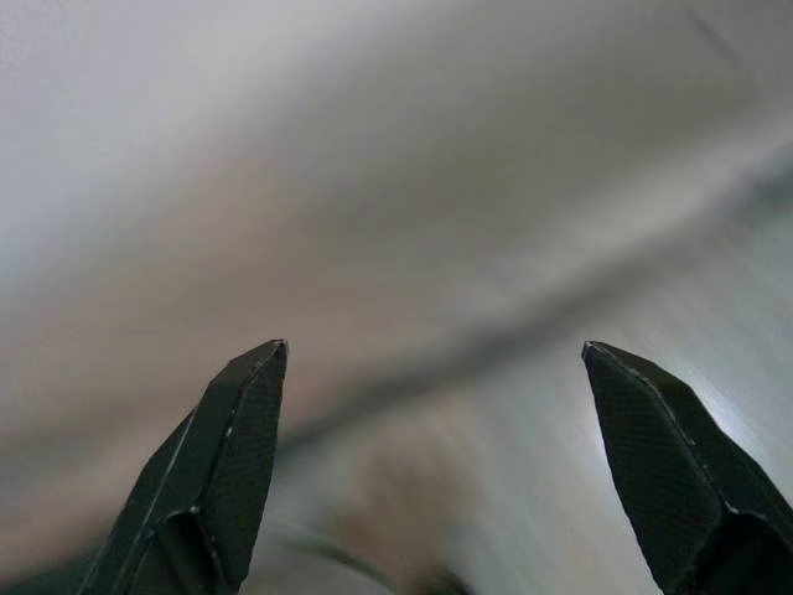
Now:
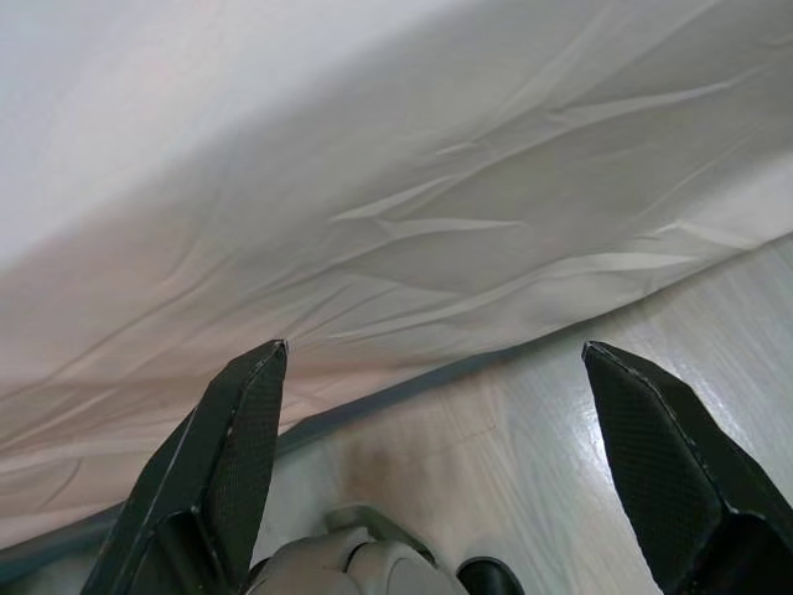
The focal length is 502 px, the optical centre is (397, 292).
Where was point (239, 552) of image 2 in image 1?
on the gripper
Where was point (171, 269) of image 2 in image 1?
hidden
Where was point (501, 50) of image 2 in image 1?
[366, 277]
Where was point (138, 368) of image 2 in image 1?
hidden
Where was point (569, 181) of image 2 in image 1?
[465, 334]
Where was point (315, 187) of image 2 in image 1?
hidden
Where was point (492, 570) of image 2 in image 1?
out of view
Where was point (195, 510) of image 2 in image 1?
on the gripper
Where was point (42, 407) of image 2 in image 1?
hidden
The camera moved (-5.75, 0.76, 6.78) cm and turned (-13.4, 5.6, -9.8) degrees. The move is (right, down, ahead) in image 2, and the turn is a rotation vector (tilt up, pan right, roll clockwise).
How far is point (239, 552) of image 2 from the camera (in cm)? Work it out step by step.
Same point in image 1: it moves with the camera, so can't triangulate
Estimated depth ≈ 8.0 cm
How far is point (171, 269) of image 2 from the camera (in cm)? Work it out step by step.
Same point in image 1: hidden, so can't triangulate
Estimated depth ≈ 16.7 cm
